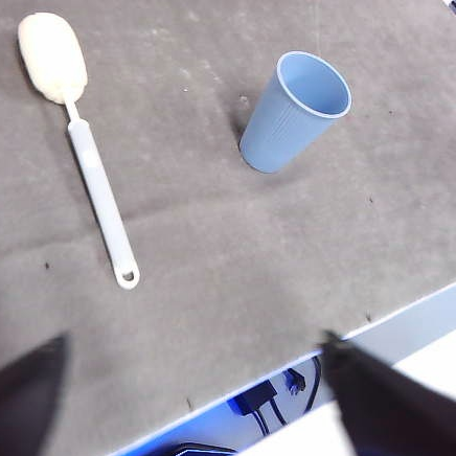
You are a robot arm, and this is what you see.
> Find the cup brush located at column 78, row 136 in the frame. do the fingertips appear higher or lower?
lower
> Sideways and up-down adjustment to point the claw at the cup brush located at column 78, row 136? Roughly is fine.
left: 106 mm; up: 18 mm
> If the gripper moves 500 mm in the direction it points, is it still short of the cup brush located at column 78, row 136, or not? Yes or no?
no
